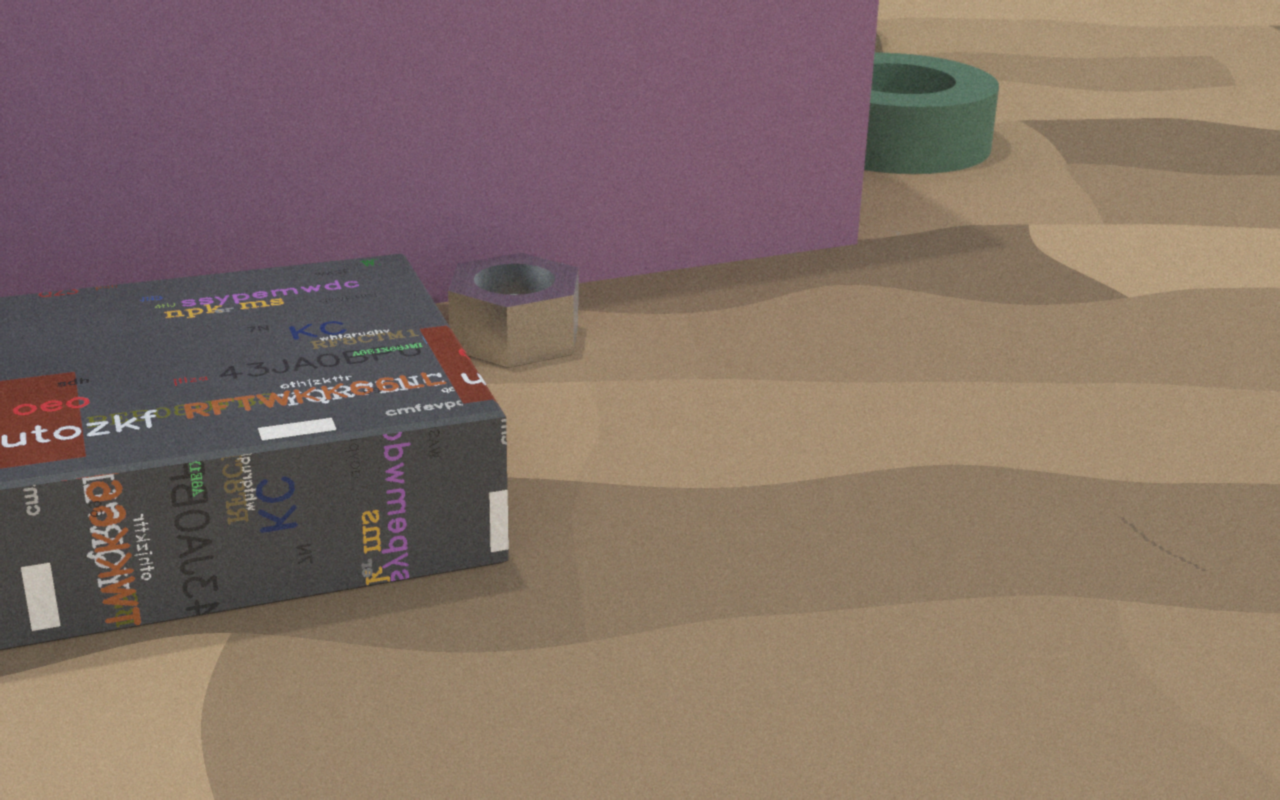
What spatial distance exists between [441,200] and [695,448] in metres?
0.088

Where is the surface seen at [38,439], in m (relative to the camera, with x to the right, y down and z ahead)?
(-0.089, 0.006, 0.240)

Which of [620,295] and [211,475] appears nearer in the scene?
[211,475]

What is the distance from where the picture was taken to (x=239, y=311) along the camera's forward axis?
0.283m

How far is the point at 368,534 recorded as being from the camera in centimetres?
25.2

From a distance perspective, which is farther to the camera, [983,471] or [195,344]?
[983,471]

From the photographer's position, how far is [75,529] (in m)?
0.235

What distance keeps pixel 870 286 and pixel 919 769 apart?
171 millimetres

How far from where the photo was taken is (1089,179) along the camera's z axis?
44.4cm

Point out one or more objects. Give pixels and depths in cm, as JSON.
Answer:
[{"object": "nut", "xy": [514, 317], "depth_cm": 32.5}]

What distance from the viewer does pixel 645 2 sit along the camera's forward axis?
0.347 meters

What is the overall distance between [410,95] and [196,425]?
4.49 inches

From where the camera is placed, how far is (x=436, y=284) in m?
0.356

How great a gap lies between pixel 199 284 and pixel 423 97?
0.228ft

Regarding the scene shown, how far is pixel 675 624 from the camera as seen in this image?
25.0 cm

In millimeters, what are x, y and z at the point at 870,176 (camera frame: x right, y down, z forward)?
(63, -61, 442)

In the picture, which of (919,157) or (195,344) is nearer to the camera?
(195,344)

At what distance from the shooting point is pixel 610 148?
359 mm
